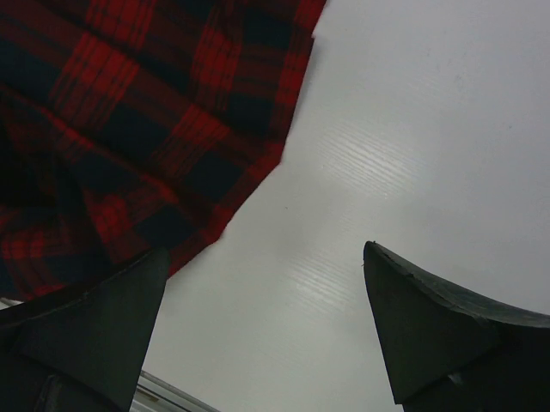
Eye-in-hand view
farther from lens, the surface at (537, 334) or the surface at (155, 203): surface at (155, 203)
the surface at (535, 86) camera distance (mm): 292
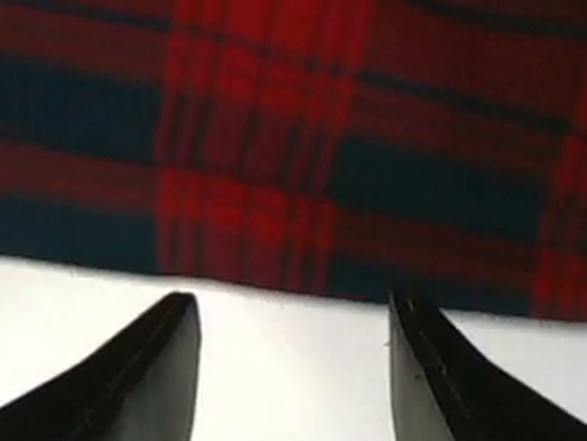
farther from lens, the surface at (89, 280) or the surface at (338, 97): surface at (89, 280)
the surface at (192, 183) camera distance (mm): 178
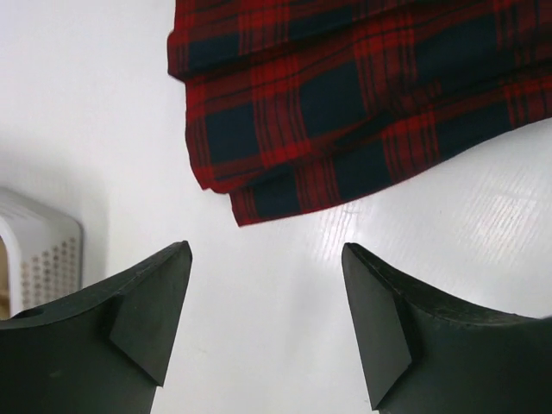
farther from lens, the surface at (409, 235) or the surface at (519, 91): surface at (409, 235)
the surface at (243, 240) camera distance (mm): 337
